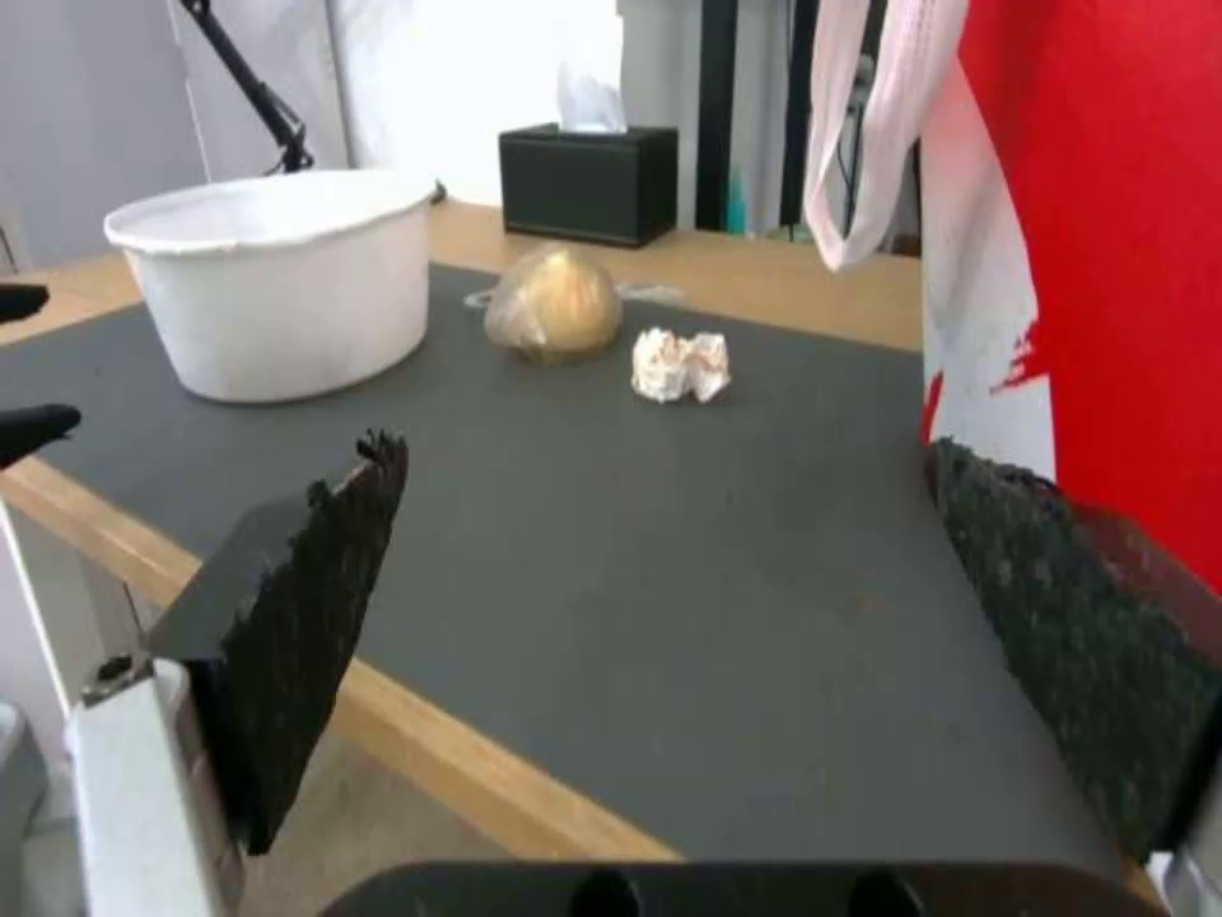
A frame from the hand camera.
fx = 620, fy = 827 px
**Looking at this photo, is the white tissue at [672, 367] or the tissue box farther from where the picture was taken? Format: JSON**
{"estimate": "tissue box"}

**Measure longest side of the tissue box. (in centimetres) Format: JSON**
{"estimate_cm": 22.8}

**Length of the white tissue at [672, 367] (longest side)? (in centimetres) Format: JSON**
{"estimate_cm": 6.8}

